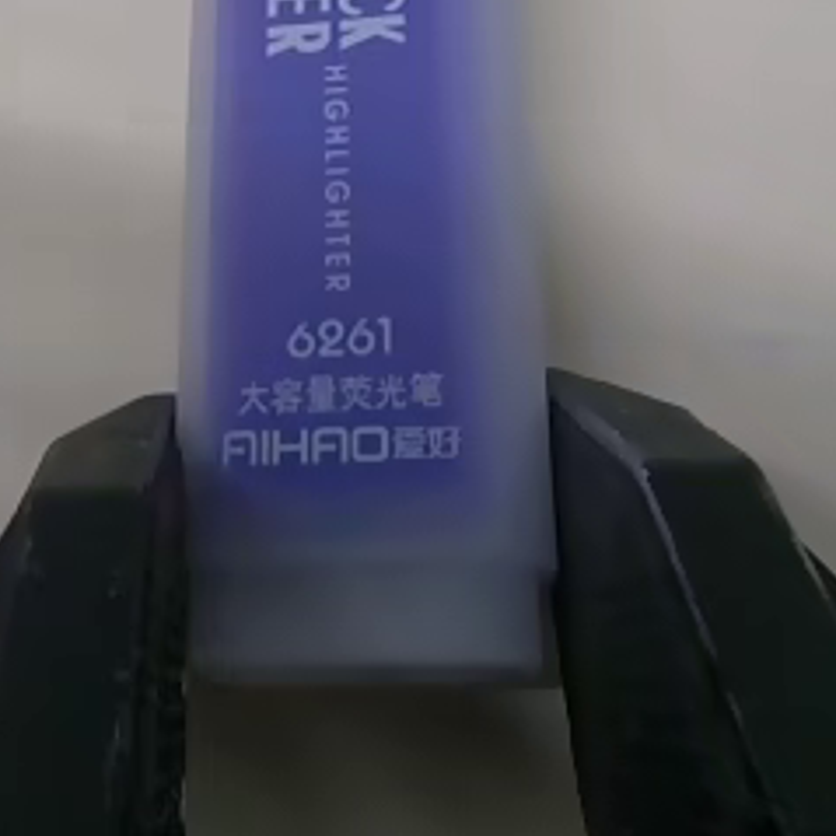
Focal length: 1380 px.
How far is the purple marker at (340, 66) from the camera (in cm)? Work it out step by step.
Physical size ~ 2.3 cm
Endpoints: (195, 71), (520, 60)
Size in the image = sqrt((520 - 195)**2 + (71 - 60)**2) = 325 px
Depth = focal length * physical size / size in the image = 1380 * 2.3 / 325 = 9.8 cm
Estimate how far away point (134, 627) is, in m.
0.07
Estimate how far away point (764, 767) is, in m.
0.06
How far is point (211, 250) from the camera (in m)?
0.10
